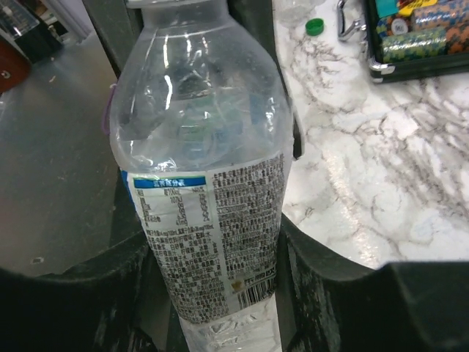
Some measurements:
### Rotate this picture by 180°. Which side is the green cap at (315, 26) on relative to the bottle at (202, 117), left or right?
left

### In standard image pixel coordinates, would the check x(the green cap at (315, 26)) < x(the bottle at (202, 117)) pass?
no

### After turning the picture upside down, would the bottle at (202, 117) end up nearer the top edge than the green cap at (315, 26)?
yes

